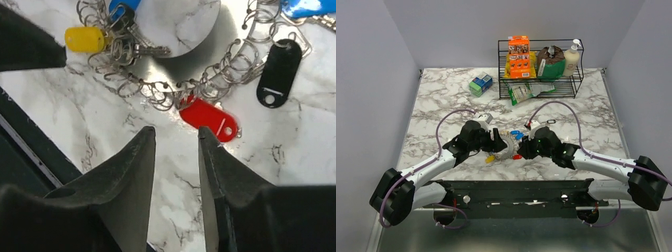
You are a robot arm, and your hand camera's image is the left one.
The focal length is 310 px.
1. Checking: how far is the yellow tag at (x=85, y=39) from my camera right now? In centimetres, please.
approximately 26.3 centimeters
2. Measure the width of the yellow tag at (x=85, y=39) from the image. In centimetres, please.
approximately 2.2 centimeters
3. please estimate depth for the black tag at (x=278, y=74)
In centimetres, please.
approximately 21.4 centimeters
